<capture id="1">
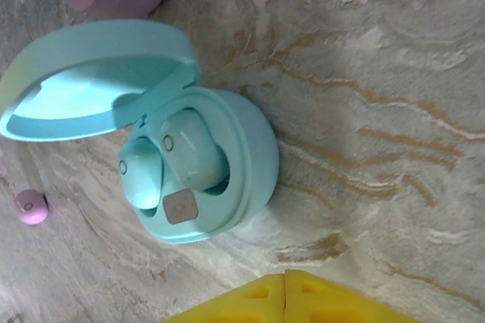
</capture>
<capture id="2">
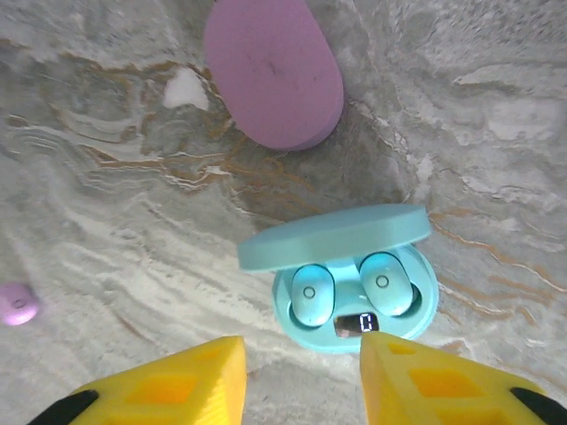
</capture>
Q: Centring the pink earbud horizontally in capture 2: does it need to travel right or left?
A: right
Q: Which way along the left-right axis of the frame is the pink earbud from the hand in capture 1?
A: left
